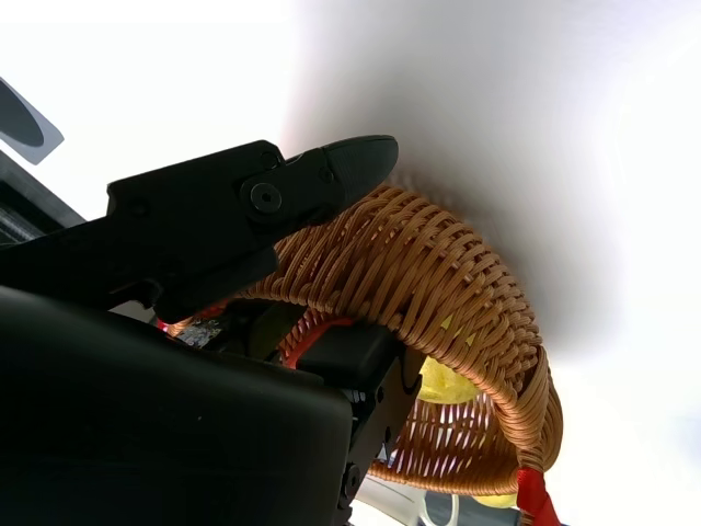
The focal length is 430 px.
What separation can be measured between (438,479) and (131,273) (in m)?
0.203

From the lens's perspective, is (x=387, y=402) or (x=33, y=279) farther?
(x=387, y=402)

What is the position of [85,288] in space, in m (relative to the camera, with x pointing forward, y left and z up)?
(0.066, 0.041, -0.003)

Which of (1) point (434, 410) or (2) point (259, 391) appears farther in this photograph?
(1) point (434, 410)

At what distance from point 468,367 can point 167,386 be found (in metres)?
0.093

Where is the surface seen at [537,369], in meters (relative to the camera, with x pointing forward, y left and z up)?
(0.156, -0.066, -0.038)

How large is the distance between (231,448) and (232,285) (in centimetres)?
3.0

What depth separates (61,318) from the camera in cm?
5.6

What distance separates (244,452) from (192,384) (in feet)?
0.043

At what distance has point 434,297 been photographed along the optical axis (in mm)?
126

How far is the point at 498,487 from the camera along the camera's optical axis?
198 mm

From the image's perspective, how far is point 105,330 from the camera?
59mm

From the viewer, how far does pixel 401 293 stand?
0.124 metres

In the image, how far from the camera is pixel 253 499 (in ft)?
0.216

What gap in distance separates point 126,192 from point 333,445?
56 mm

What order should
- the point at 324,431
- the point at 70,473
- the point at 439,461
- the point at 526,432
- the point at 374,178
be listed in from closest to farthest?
the point at 70,473 < the point at 324,431 < the point at 374,178 < the point at 526,432 < the point at 439,461

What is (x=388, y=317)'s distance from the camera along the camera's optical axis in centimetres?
12.3

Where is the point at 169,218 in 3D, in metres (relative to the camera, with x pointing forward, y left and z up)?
(0.073, 0.031, 0.008)

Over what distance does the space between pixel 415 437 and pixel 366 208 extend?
0.152m

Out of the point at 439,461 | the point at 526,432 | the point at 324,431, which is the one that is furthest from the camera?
the point at 439,461

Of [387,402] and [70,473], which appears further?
[387,402]

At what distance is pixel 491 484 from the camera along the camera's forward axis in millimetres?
202

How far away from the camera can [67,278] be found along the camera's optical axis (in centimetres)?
6.4
